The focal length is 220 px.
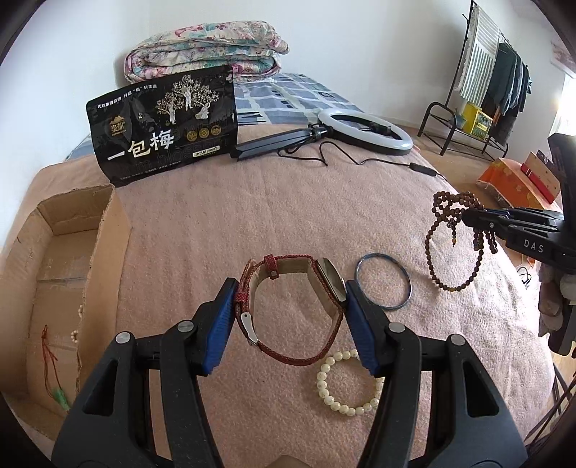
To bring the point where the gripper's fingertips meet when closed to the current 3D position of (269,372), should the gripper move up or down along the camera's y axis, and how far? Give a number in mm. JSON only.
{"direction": "down", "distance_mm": 79}

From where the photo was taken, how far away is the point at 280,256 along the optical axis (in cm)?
12.1

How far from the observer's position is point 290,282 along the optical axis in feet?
0.677

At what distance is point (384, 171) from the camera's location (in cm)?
37.6

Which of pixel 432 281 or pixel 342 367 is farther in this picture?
pixel 432 281

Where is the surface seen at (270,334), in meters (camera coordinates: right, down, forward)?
(-0.015, 0.089, 0.169)

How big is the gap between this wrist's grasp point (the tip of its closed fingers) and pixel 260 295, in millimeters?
74

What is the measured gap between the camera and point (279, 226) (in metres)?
0.255

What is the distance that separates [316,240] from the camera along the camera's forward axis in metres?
0.246

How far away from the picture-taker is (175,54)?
0.640 m

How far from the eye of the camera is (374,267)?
0.227 metres

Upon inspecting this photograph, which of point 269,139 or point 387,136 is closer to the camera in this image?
point 269,139

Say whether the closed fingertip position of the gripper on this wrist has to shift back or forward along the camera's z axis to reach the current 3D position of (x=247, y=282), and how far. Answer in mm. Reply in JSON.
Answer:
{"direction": "back", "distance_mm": 22}

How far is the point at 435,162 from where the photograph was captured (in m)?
1.274

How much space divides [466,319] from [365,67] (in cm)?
175.9

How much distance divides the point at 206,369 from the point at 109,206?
189 mm

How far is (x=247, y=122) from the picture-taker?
19.56 inches

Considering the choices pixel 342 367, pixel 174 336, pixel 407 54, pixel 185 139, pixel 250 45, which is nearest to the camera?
pixel 174 336

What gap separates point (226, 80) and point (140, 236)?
0.836ft

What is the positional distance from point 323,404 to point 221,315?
0.406ft

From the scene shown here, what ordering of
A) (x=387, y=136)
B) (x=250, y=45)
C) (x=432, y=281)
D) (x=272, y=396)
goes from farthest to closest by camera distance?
(x=250, y=45), (x=387, y=136), (x=432, y=281), (x=272, y=396)

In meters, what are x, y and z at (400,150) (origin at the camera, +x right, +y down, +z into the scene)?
(0.250, -0.170, 0.434)

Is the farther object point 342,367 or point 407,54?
point 407,54

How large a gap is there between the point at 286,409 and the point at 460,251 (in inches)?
12.09

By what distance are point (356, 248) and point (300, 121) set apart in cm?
40.8

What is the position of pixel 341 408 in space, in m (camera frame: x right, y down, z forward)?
(0.041, 0.142, 0.126)

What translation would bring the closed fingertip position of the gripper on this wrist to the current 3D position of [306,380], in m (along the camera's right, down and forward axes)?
(0.014, 0.087, 0.014)
